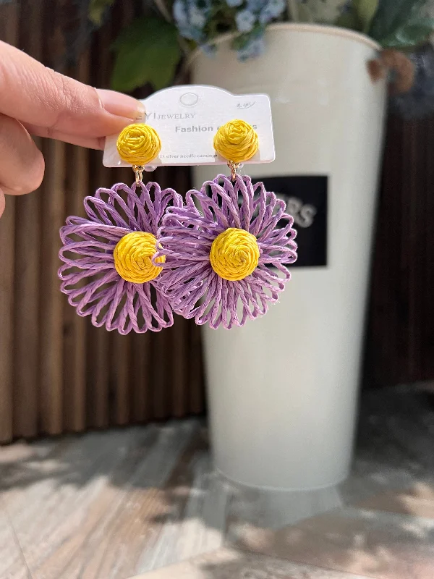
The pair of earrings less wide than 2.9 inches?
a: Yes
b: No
b

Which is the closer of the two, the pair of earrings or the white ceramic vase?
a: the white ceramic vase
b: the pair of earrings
b

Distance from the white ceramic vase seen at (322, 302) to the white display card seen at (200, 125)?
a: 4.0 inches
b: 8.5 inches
b

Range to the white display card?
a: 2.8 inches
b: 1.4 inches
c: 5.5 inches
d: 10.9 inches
d

